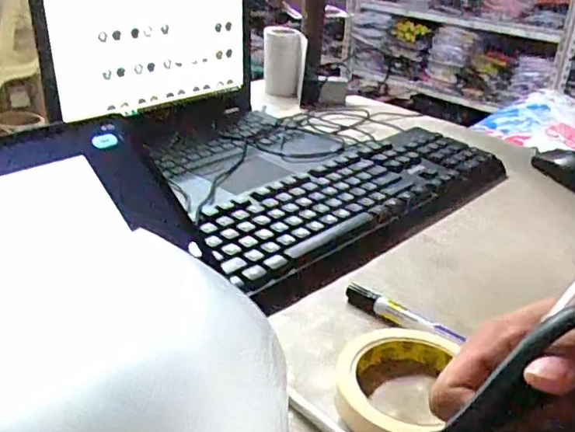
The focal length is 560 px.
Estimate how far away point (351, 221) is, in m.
0.572
